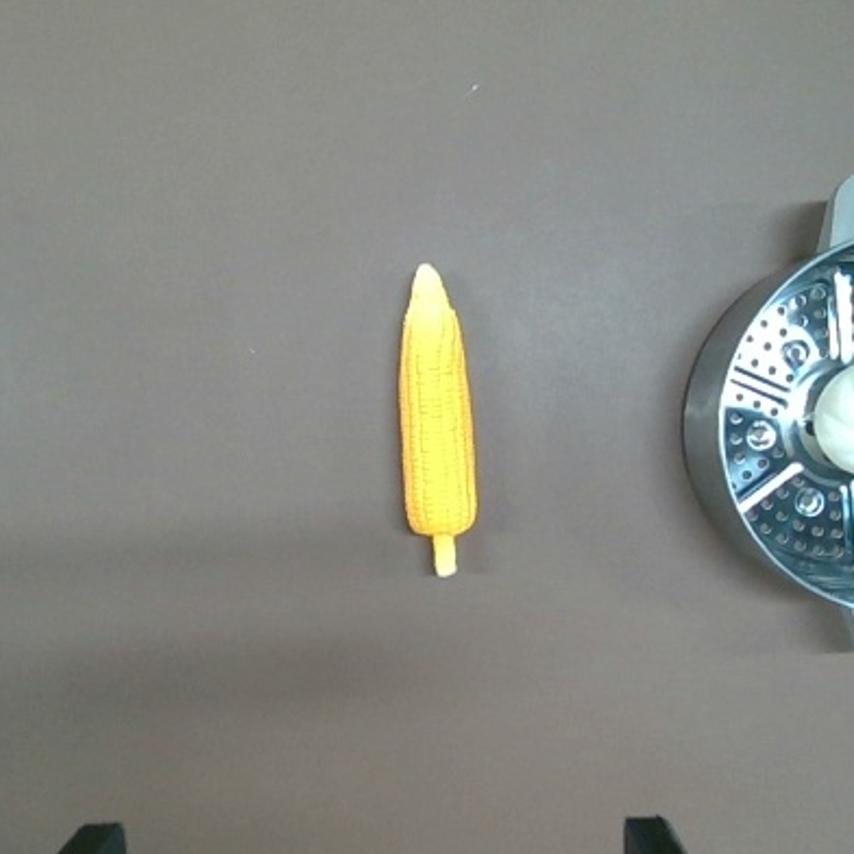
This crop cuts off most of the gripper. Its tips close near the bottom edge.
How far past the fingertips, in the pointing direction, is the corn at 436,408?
40.6cm

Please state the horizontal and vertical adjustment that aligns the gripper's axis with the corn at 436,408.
right by 1.6cm, up by 9.1cm

